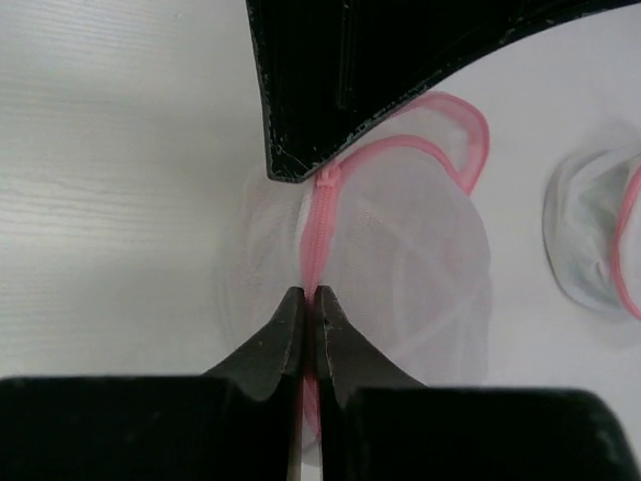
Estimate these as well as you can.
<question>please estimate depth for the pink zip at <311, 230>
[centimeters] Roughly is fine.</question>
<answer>About 15 centimeters.</answer>
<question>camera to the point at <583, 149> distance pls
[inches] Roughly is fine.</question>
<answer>Somewhere near 16 inches.</answer>
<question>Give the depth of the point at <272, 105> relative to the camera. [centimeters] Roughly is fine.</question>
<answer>It's 13 centimeters away.</answer>
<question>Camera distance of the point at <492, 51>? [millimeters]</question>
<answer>104 millimeters or so.</answer>
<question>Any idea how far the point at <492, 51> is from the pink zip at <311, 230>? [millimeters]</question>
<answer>Approximately 78 millimeters.</answer>
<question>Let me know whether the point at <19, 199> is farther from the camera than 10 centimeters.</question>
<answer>Yes.</answer>
